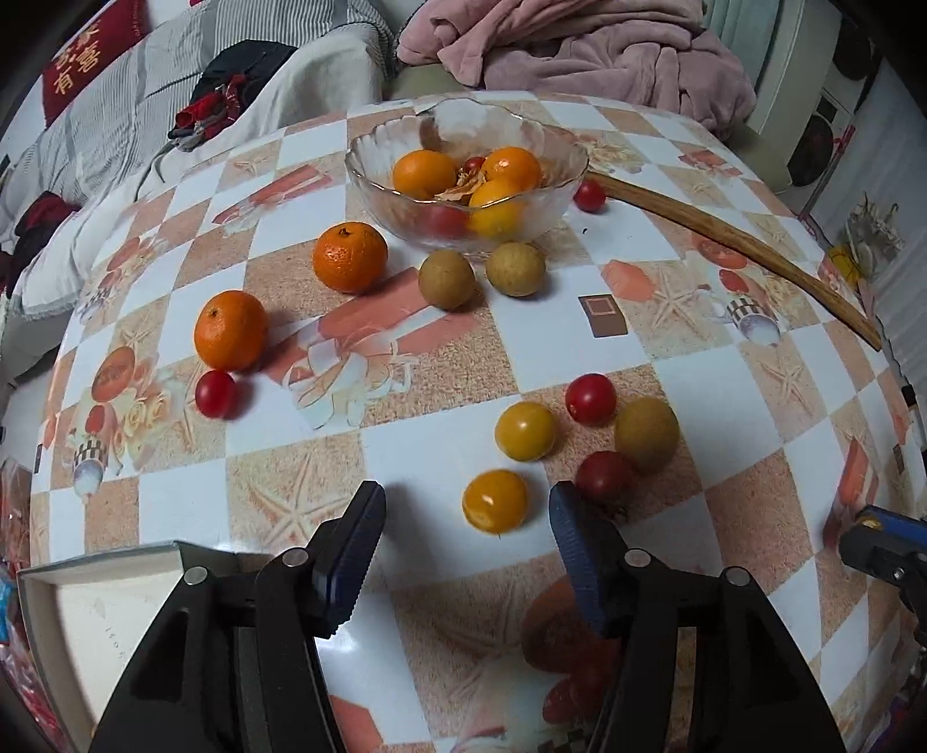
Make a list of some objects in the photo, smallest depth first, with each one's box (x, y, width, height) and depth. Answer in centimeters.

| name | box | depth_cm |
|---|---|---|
| yellow cherry tomato | [462, 469, 66, 65] | 10.8 |
| red cherry tomato | [575, 451, 59, 53] | 11.1 |
| brown round fruit | [614, 397, 66, 78] | 11.3 |
| yellow cherry tomato | [495, 401, 62, 61] | 12.0 |
| red cherry tomato | [565, 373, 52, 52] | 12.6 |
| red cherry tomato | [195, 370, 41, 49] | 12.8 |
| red cherry tomato | [424, 204, 45, 36] | 14.1 |
| yellow cherry tomato | [469, 178, 54, 62] | 14.4 |
| brown round fruit | [418, 250, 59, 60] | 14.6 |
| brown round fruit | [485, 243, 61, 54] | 14.9 |
| red cherry tomato | [574, 178, 33, 35] | 18.9 |
| wooden stick | [588, 171, 293, 180] | 19.3 |
| clear glass bowl | [345, 98, 243, 160] | 19.4 |

